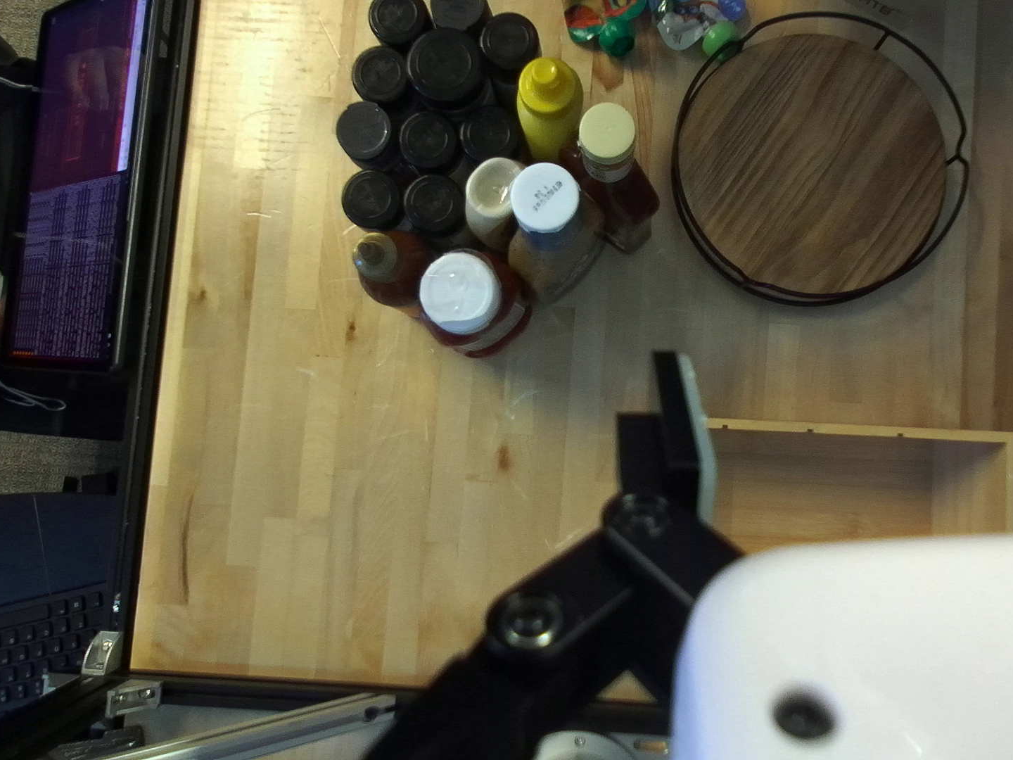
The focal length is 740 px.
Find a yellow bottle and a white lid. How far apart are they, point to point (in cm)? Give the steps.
Yellow bottle: at (548, 83), depth ≈ 50.0 cm
White lid: at (459, 288), depth ≈ 49.4 cm
Offset in the image plane ≈ 15.2 cm
Depth offset = 50.0 - 49.4 = 0.6 cm
Straight-line distance = √(offset in the image plane² + depth offset²) = √(15.2² + 0.6²) = 15.2 cm
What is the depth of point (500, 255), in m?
0.556
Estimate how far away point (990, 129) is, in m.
0.651
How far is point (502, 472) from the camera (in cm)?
63.7
